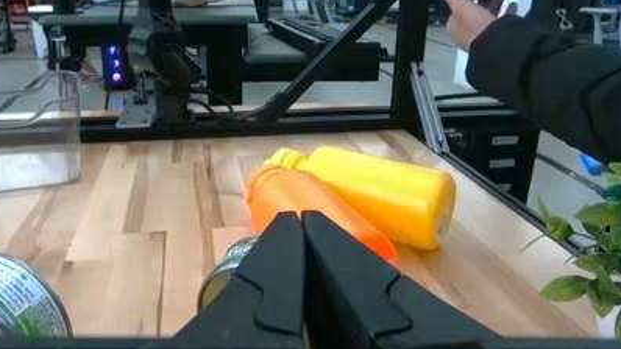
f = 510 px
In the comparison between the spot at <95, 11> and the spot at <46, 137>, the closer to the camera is the spot at <46, 137>.
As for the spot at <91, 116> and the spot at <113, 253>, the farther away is the spot at <91, 116>.
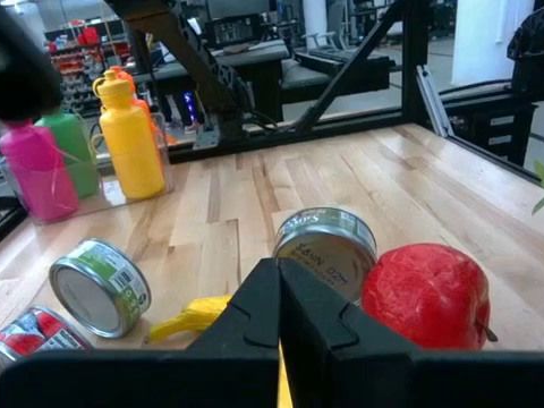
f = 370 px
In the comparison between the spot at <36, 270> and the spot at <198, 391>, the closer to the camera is the spot at <198, 391>.
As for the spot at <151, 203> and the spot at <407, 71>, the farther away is the spot at <407, 71>.
